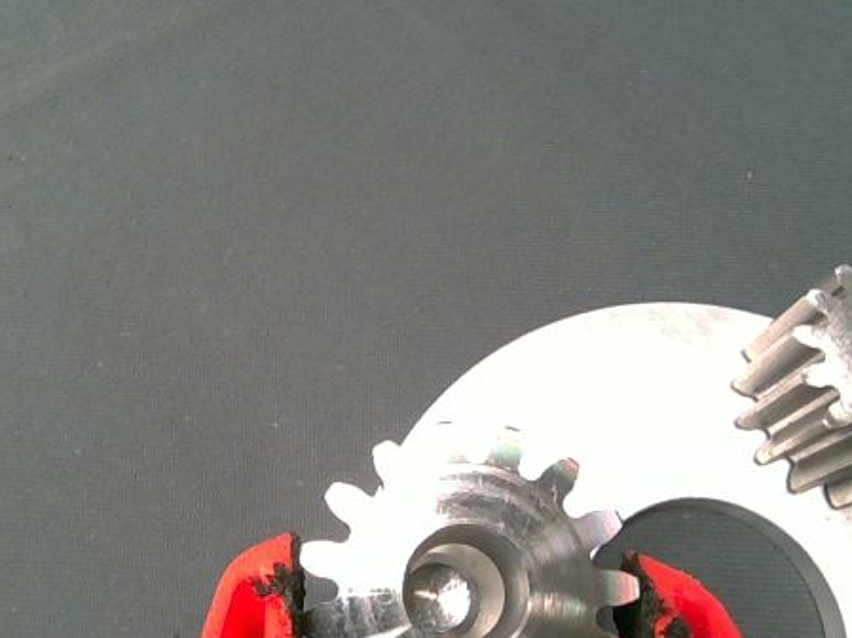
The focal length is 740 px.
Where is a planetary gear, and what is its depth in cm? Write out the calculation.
Location: (471, 599)
Opposite edges: (310, 615), (632, 578)
Size in the image = sqrt((632 - 310)**2 + (615 - 578)**2) = 324 px
Physical size ~ 4.0 cm
Depth = focal length * physical size / size in the image = 740 * 4.0 / 324 = 9.1 cm
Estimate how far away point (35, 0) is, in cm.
19.2
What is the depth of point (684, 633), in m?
0.083
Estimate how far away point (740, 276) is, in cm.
16.7
